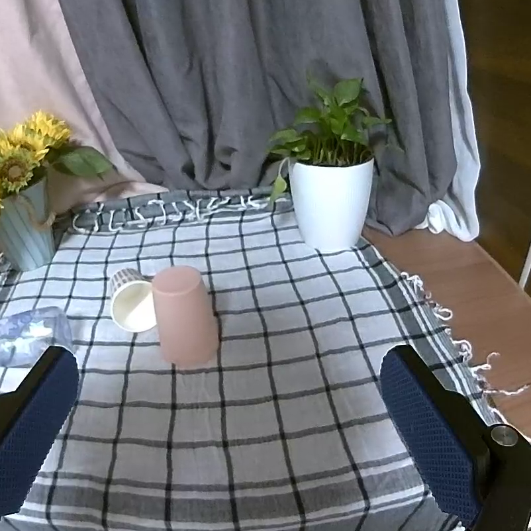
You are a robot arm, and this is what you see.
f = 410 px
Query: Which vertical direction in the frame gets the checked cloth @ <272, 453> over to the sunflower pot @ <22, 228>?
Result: up
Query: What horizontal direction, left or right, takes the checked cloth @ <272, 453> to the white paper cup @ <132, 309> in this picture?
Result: left
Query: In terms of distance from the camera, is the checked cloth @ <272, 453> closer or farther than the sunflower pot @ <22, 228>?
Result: closer
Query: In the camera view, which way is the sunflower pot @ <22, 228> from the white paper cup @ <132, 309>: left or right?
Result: left
